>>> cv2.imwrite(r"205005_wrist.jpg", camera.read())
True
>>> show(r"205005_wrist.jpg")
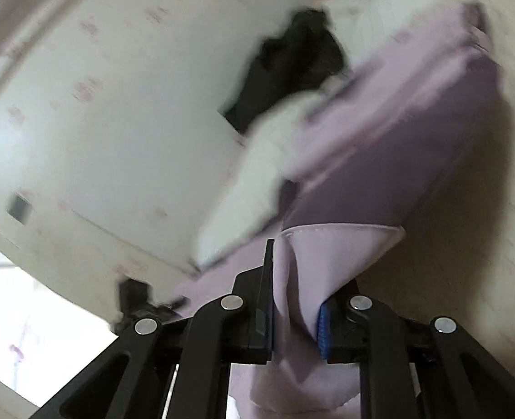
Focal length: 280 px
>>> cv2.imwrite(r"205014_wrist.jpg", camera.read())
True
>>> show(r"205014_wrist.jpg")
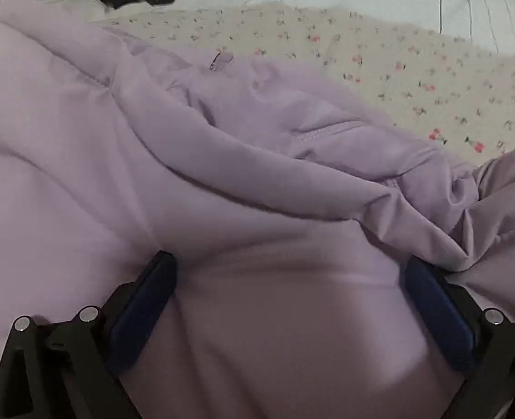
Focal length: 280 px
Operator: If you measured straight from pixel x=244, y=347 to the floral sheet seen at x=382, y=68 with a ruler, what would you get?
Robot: ~0.267 m
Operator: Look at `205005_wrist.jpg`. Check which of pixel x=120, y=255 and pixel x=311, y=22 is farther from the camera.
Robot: pixel x=120, y=255
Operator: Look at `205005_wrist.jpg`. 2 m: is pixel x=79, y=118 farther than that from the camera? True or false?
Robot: false
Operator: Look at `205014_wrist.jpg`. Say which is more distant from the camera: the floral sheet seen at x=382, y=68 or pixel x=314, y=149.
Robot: the floral sheet seen at x=382, y=68
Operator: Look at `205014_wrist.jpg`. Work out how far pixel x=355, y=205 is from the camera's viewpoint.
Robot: ~0.099 m
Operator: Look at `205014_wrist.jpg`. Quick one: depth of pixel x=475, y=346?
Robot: ~0.052 m
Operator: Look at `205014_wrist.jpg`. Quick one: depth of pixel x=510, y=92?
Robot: ~0.199 m
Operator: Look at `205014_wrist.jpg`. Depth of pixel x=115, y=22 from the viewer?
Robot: ~0.354 m
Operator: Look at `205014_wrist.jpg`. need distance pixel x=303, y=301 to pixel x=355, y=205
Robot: ~0.040 m
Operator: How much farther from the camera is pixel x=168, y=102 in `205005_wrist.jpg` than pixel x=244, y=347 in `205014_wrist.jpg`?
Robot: 1.029 m
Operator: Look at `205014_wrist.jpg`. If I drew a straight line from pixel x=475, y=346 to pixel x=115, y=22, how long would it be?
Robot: ~0.555 m
